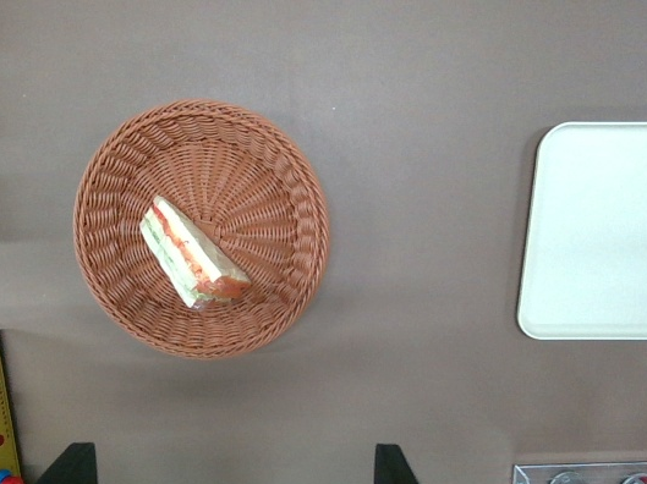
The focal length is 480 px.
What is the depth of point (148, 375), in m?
0.637
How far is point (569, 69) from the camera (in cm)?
54.0
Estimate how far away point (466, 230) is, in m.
0.585
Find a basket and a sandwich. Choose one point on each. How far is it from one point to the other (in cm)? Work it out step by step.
Basket: at (119, 159), depth ≈ 53.9 cm
Sandwich: at (192, 257), depth ≈ 49.8 cm
Offset across the image ≈ 14.7 cm
Depth offset = 53.9 - 49.8 = 4.1 cm
Straight-line distance = √(offset across the image² + depth offset²) = √(14.7² + 4.1²) = 15.3 cm
